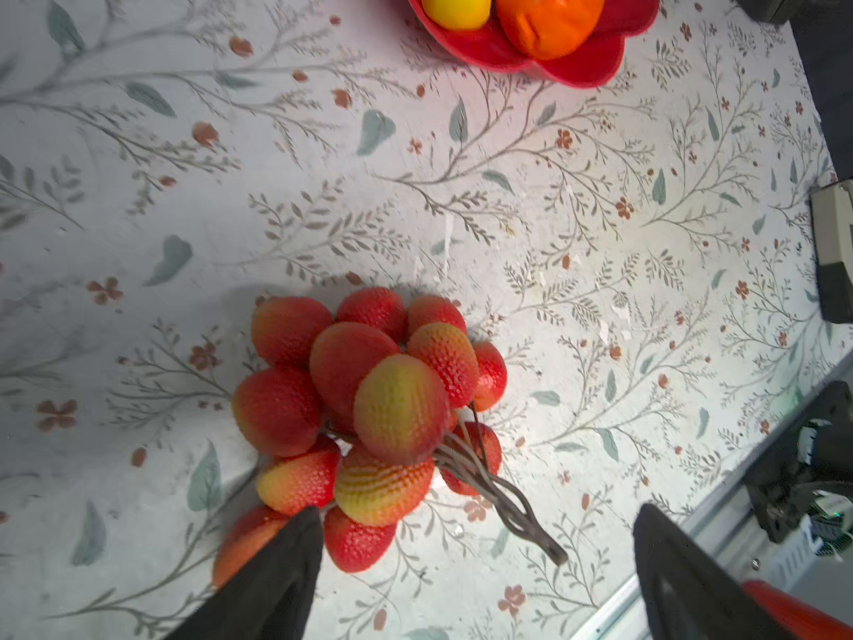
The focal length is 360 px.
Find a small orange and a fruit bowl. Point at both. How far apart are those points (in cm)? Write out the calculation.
Small orange: at (549, 28), depth ≈ 23.3 cm
Fruit bowl: at (599, 56), depth ≈ 25.6 cm
Difference across the image ≈ 4.0 cm
Depth difference = 25.6 - 23.3 = 2.3 cm
Total distance = √(difference across the image² + depth difference²) = √(4.0² + 2.3²) = 4.6 cm
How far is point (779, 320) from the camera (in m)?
0.383
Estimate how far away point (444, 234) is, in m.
0.241
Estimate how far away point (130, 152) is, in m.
0.178
